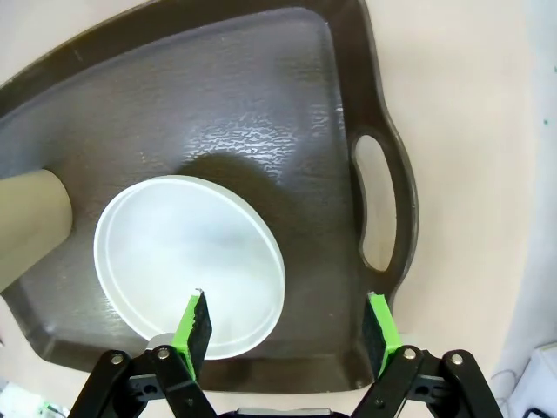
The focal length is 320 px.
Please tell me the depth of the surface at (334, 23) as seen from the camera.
~6.1 in
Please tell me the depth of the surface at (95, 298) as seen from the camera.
~9.8 in
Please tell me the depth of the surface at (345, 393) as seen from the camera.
~10.2 in
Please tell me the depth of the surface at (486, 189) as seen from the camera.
~7.2 in
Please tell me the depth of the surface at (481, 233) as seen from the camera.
~7.6 in
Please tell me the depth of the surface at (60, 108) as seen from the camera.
~7.5 in
